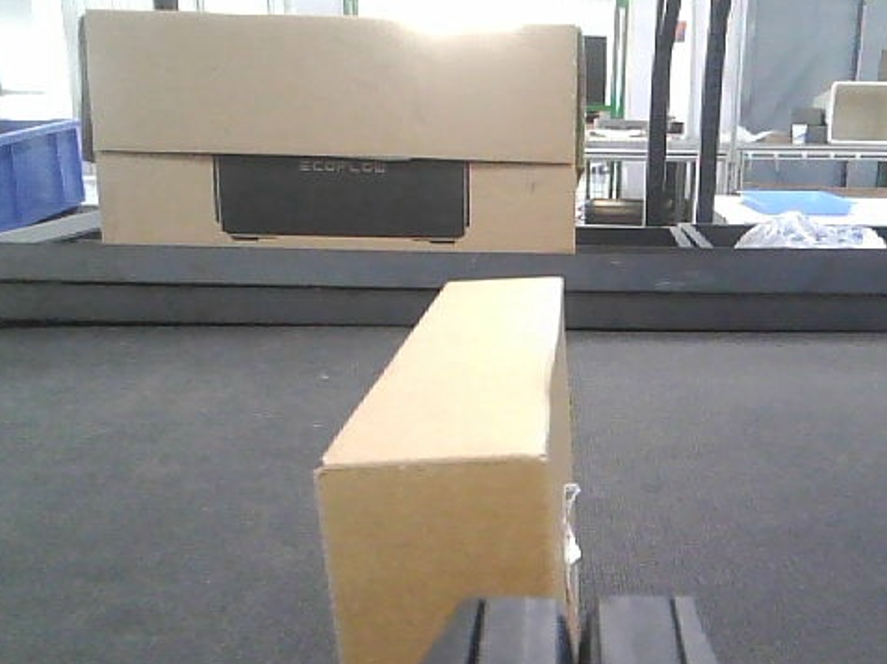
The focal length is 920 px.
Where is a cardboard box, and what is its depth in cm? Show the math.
Location: (273, 130)
Endpoints: (94, 126), (578, 138)
Size in the image = sqrt((578 - 94)^2 + (138 - 126)^2) = 484 px
Physical size: about 48.2 cm
Depth = focal length * physical size / size in the image = 920 * 48.2 / 484 = 91.6 cm
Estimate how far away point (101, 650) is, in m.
0.403
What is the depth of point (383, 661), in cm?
23.7
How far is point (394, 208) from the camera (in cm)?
93.1
